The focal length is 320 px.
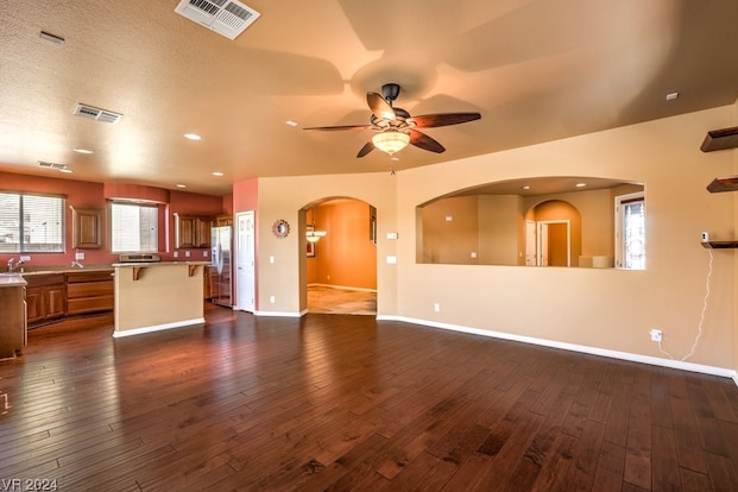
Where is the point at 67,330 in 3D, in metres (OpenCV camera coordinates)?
(-5.04, 1.42, 5.33)

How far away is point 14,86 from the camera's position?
2.67 m

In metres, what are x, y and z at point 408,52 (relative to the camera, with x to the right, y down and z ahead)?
(0.28, -1.36, 2.24)

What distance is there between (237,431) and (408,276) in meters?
3.85

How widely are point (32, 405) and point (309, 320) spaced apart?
3733 mm

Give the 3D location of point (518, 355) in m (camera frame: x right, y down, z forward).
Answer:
(1.86, 1.37, 3.94)

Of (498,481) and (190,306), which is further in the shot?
(190,306)

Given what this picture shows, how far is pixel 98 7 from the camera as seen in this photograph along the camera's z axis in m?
1.80

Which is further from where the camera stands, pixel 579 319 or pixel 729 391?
pixel 579 319

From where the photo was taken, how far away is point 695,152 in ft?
10.9

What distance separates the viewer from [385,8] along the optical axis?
183 centimetres

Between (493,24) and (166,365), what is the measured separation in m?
4.56

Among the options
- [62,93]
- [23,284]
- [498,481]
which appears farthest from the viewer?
[23,284]

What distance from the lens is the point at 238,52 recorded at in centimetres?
223

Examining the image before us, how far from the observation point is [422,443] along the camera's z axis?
2.21m

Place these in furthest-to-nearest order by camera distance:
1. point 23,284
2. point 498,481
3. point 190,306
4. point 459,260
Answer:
point 459,260
point 190,306
point 23,284
point 498,481

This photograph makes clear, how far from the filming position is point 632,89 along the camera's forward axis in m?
2.79

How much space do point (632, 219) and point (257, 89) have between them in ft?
24.0

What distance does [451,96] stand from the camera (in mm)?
2894

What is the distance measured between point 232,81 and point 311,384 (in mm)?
2855

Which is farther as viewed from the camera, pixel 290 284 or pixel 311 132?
pixel 290 284

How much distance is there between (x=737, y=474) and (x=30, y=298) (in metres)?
8.70

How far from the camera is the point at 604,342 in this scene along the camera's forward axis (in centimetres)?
389
